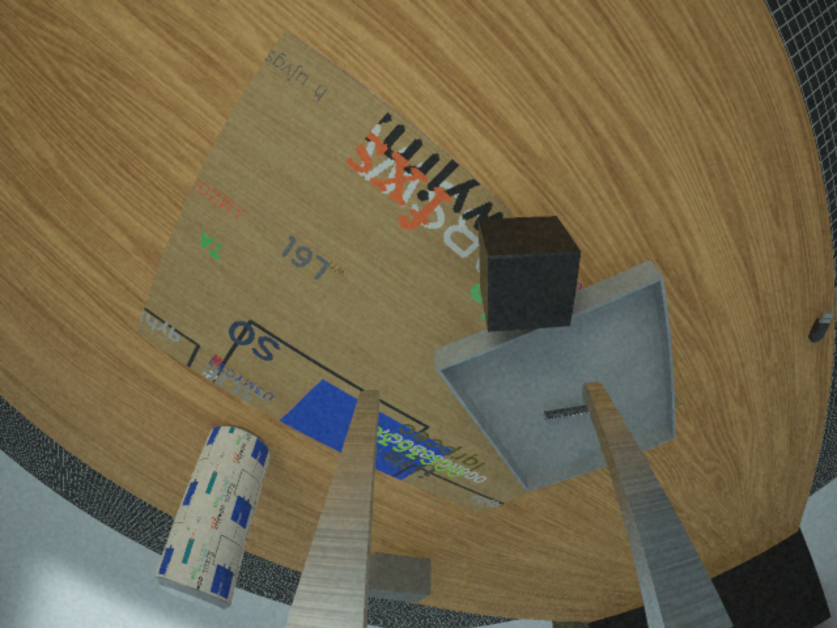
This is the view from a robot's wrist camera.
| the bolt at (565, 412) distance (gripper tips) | 4.6 in. |
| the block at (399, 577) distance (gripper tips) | 15.4 in. |
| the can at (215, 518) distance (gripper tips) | 7.8 in. |
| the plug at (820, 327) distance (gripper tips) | 11.3 in. |
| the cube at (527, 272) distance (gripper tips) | 1.9 in. |
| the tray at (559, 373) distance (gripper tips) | 3.8 in. |
